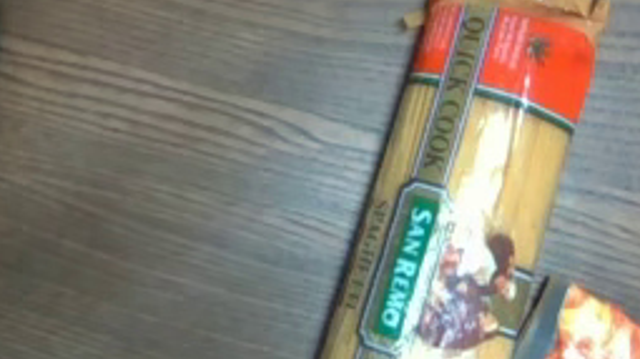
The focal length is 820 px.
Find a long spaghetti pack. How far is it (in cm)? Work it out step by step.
Position in the image: (432, 302)
Edges: (355, 246), (532, 301)
Span in pixels = sqrt((532 - 355)^2 + (301 - 246)^2) = 185 px
Actual span ≈ 8.6 cm
Distance from the camera = focal length * actual span / span in pixels = 820 * 8.6 / 185 = 38.1 cm
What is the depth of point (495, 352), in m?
0.371
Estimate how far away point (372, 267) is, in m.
0.385
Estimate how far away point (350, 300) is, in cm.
38.8
